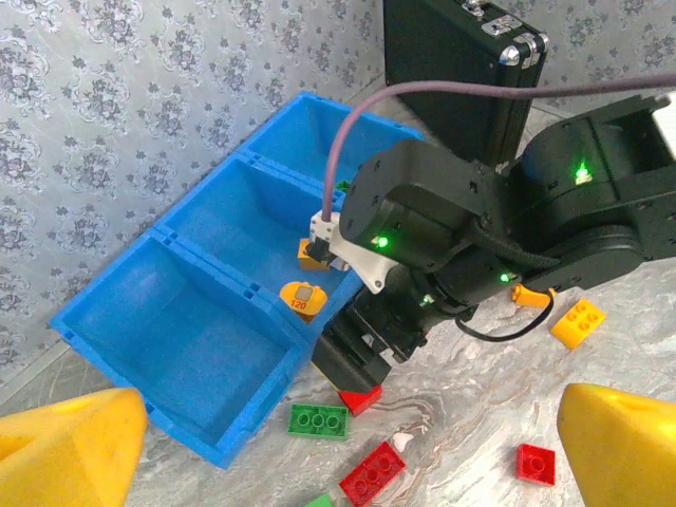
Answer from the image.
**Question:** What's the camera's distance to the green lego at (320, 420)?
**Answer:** approx. 45.6 cm

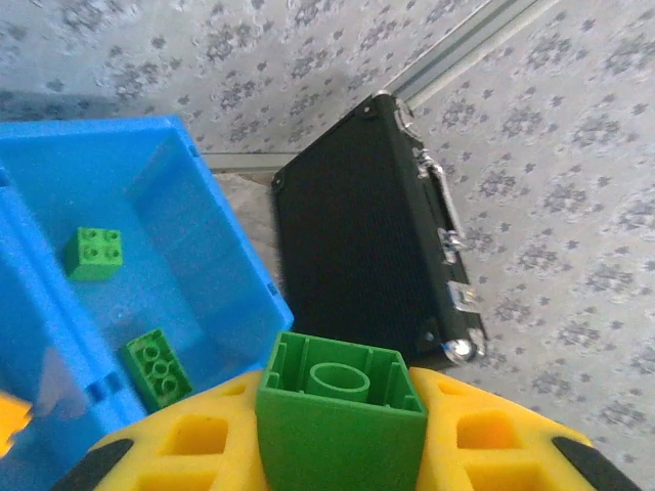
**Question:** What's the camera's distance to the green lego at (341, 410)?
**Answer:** approx. 6.6 cm

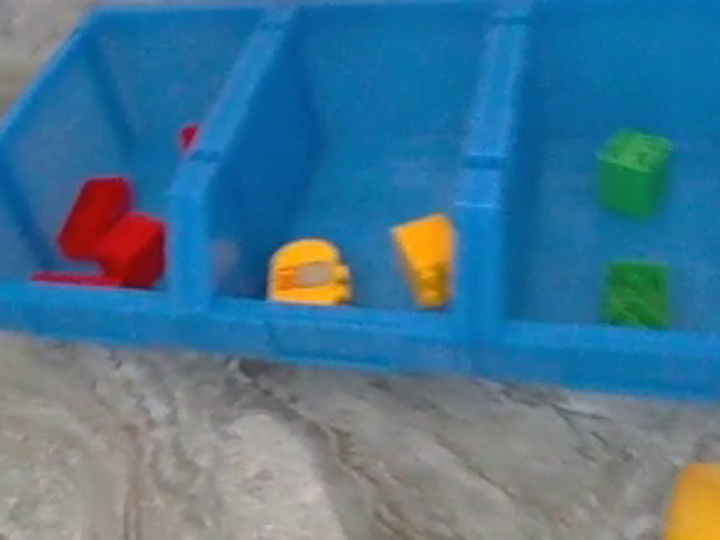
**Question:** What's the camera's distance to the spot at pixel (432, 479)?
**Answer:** approx. 49.6 cm

